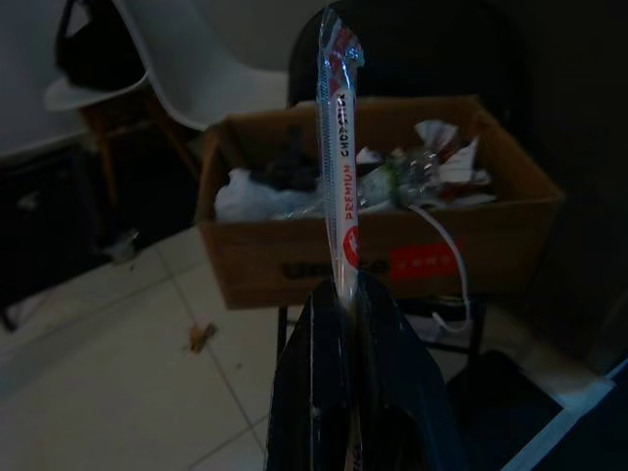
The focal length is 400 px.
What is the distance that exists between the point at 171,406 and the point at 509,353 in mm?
776

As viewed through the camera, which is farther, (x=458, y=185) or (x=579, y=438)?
(x=579, y=438)

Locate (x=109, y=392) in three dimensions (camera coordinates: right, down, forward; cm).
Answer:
(-48.3, 38.9, 93.9)

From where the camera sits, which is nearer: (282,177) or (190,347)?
(282,177)

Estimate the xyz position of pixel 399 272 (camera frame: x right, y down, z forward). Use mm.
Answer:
(117, 59, 540)

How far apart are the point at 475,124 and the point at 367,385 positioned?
2.208 ft

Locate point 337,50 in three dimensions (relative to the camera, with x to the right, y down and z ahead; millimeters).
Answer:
(7, -52, 116)

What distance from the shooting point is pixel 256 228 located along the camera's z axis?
0.48 metres

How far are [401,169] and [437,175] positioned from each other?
0.08 metres

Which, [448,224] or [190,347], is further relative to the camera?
[190,347]

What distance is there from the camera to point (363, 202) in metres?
0.49

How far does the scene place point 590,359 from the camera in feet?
2.74

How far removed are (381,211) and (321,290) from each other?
1.302ft

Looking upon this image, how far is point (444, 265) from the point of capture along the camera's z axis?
532 millimetres

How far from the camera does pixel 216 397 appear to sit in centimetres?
90.5

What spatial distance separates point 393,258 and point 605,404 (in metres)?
0.64

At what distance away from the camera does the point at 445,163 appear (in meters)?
0.60

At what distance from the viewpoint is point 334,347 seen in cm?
7.3

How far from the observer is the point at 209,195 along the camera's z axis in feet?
1.87

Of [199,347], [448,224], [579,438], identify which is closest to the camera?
[448,224]

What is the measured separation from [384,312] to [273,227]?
0.40 m

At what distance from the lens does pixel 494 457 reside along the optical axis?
0.75 metres

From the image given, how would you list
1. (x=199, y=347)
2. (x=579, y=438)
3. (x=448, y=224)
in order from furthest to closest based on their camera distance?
(x=199, y=347)
(x=579, y=438)
(x=448, y=224)
